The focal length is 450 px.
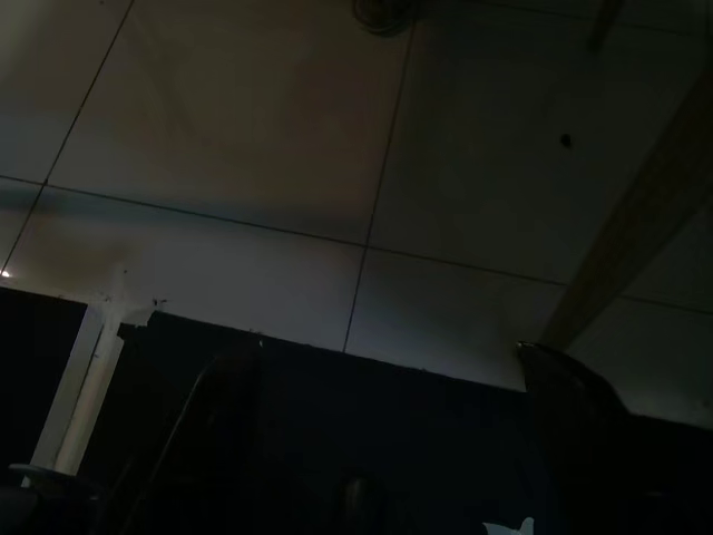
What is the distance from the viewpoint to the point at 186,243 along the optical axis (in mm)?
670

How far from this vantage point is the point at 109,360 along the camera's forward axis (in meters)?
0.60

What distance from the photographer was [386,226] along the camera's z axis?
27.12 inches

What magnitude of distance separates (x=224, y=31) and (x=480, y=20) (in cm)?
47.5

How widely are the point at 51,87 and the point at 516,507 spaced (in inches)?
38.11

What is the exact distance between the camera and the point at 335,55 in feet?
2.65

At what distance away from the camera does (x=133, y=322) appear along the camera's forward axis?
62.1 centimetres

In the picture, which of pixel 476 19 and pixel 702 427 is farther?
pixel 476 19

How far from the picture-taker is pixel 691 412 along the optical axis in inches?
22.79

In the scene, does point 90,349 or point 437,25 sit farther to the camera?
point 437,25

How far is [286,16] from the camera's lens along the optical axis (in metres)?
0.83

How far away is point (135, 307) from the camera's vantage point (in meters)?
0.63

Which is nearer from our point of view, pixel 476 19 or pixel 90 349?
pixel 90 349

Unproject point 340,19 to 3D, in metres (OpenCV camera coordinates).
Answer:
(-0.028, -0.451, 0.829)

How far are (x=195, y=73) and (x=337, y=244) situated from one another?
41.6 cm

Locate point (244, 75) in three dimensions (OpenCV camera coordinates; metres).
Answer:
(-0.197, -0.331, 0.792)

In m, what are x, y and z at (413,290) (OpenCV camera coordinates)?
(0.084, 0.040, 0.650)

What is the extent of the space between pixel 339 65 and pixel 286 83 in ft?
0.33

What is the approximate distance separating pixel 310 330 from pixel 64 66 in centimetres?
65.0

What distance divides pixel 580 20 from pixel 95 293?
0.95 meters

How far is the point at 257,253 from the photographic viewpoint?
66.9 centimetres
